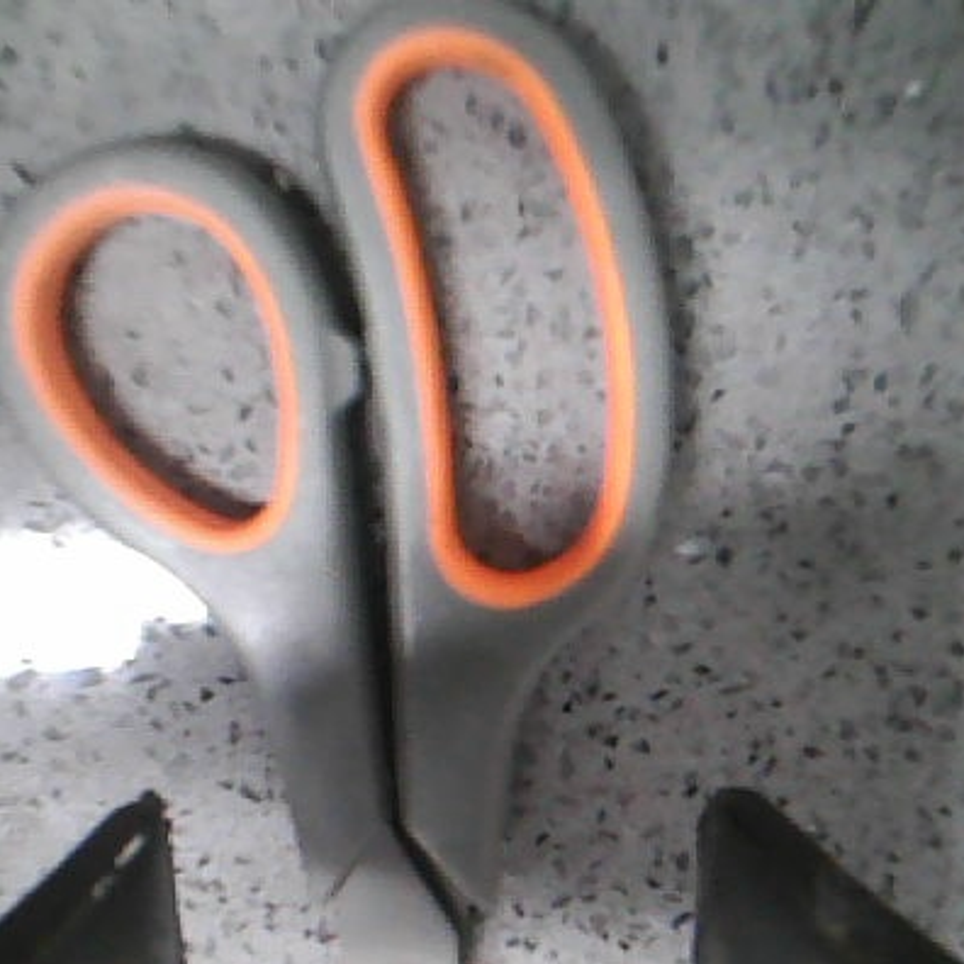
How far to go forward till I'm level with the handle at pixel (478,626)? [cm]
2.9
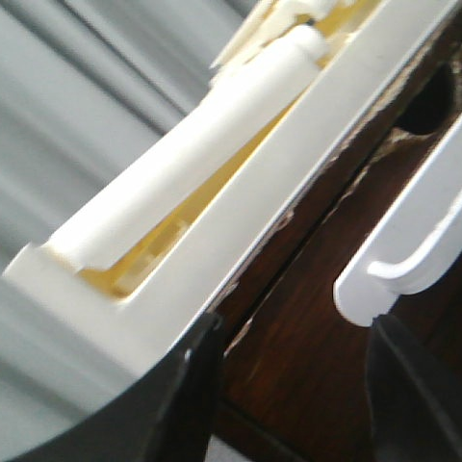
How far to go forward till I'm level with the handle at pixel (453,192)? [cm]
11.2
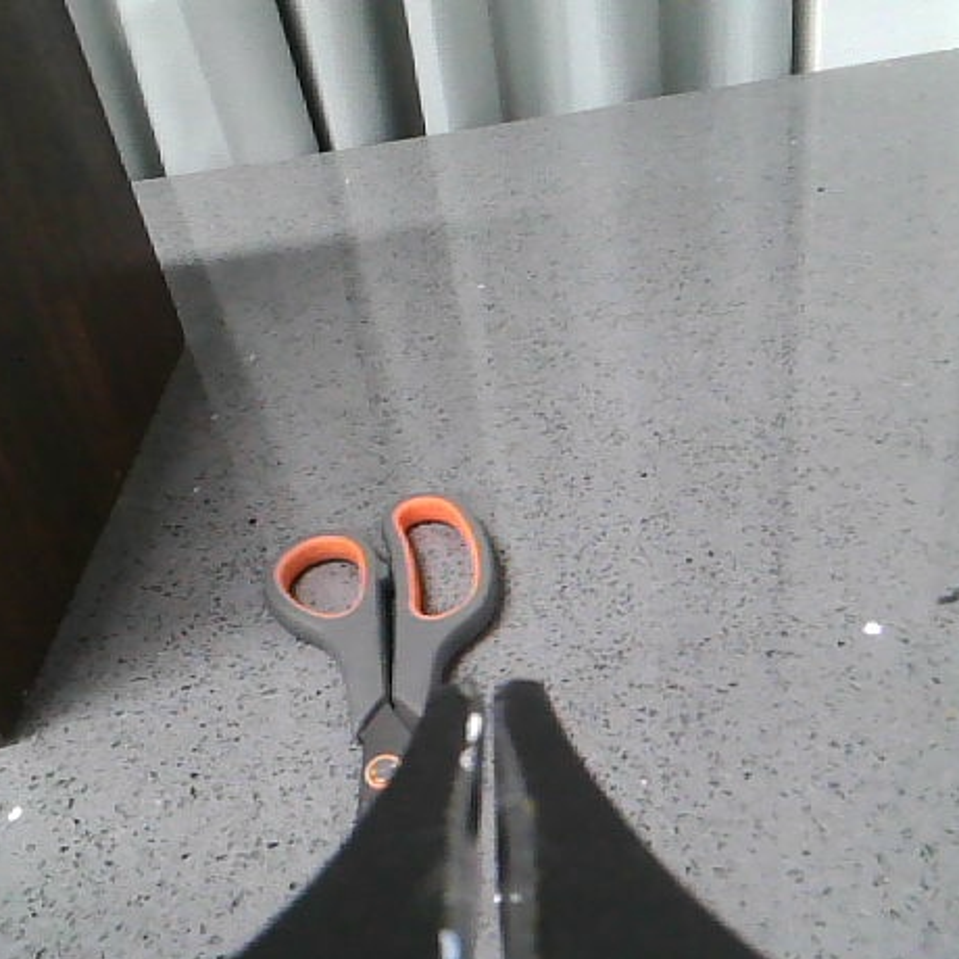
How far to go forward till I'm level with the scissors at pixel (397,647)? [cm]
17.5
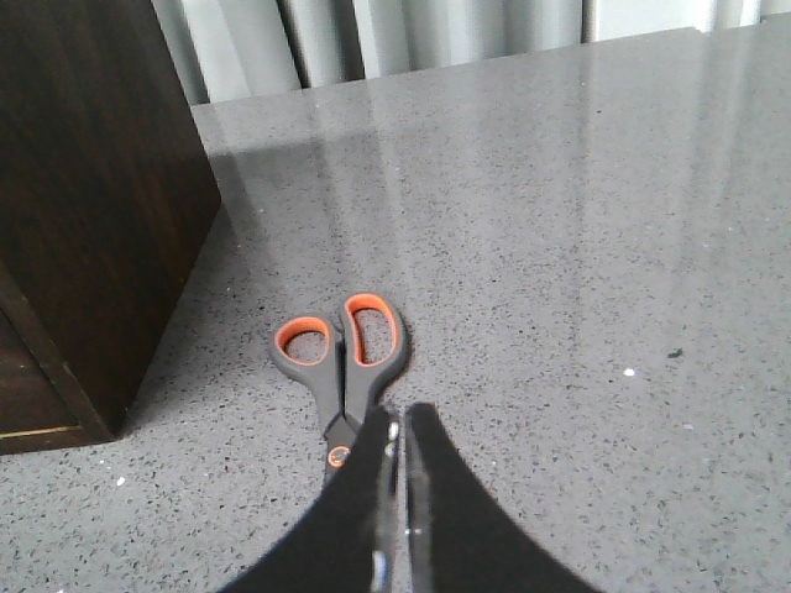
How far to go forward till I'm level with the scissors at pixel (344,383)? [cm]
18.1
